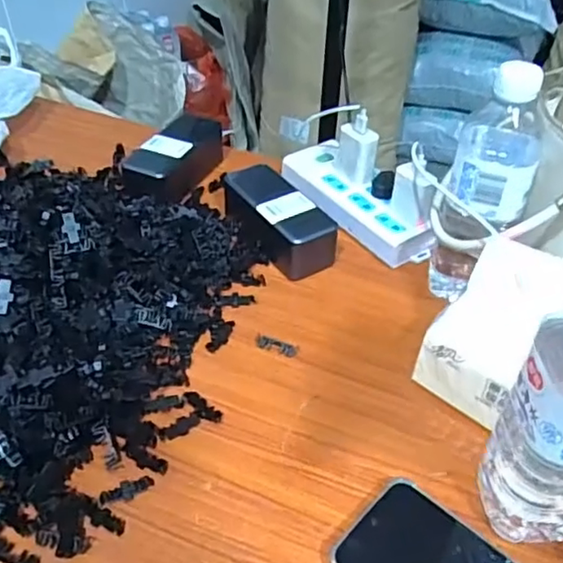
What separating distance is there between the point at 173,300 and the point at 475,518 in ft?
0.939

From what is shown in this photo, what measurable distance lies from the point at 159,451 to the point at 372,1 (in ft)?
4.227

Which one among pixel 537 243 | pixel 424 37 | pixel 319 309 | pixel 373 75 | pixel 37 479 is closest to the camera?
pixel 37 479

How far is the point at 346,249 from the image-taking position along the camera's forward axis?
0.608m

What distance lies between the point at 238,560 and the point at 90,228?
29.1cm

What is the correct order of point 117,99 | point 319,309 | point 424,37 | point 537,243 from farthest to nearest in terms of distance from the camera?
point 424,37 > point 117,99 > point 319,309 > point 537,243

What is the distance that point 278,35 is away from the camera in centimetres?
156.8

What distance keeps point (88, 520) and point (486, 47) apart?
64.66 inches

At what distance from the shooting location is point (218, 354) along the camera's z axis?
0.507 m

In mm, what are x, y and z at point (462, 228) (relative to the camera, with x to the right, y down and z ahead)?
(151, -44, 510)

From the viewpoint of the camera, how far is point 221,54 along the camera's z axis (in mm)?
1686

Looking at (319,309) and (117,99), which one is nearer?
(319,309)

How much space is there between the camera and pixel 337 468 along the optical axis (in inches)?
17.17

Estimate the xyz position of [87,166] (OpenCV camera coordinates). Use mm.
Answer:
(-231, -137, 730)

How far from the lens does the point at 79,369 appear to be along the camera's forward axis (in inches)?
17.42

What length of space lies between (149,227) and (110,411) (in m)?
0.185

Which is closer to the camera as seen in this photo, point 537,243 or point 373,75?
point 537,243

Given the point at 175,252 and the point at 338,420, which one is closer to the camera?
the point at 338,420

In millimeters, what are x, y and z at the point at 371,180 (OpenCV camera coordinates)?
(93, -104, 632)

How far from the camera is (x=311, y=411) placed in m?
0.469

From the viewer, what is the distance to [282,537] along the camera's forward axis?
1.303ft

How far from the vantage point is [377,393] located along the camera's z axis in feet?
1.596

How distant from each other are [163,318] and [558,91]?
40.0cm
